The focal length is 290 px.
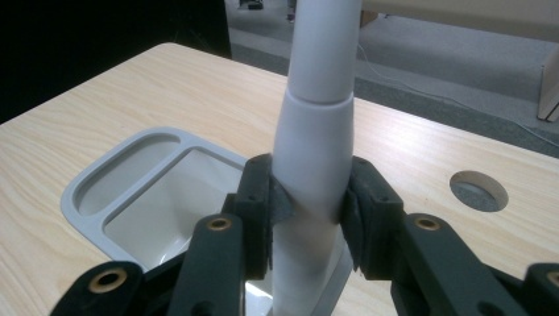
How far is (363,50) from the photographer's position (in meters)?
1.68

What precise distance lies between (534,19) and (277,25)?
137.2 centimetres

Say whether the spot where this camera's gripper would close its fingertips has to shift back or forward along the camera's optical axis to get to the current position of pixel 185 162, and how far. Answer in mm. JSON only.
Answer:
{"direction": "forward", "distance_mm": 67}

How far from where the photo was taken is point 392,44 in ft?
5.65

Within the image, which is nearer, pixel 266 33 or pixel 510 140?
pixel 510 140

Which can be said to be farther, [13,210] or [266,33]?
[266,33]

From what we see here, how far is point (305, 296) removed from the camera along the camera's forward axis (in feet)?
0.37

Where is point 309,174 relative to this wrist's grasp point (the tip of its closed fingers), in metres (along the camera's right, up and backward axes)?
(0.000, 0.002, 0.029)

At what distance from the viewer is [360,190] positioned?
8.4 cm

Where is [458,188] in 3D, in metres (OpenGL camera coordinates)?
(0.180, -0.032, -0.287)

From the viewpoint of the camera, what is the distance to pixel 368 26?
1894mm

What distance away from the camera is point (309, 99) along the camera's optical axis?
75 mm

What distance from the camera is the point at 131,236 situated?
0.536ft

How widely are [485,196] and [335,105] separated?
28.9 cm

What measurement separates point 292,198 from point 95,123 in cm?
38.1

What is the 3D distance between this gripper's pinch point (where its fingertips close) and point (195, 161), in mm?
95

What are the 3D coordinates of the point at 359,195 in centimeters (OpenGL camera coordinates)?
(2.3, -1.1, -8.4)

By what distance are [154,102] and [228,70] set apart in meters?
0.12

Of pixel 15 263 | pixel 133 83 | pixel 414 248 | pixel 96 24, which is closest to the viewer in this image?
pixel 414 248

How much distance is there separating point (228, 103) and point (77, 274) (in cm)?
25.1

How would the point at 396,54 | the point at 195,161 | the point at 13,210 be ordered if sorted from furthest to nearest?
the point at 396,54 > the point at 13,210 > the point at 195,161

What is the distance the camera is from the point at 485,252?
9.12 inches

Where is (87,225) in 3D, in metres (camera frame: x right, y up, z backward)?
(-0.092, -0.033, -0.136)

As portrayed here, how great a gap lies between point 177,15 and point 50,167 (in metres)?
0.89

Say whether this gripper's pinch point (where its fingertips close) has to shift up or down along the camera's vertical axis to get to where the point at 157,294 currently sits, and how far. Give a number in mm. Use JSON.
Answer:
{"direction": "down", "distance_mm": 24}

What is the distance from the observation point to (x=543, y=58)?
1.53 metres

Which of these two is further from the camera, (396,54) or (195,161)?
(396,54)
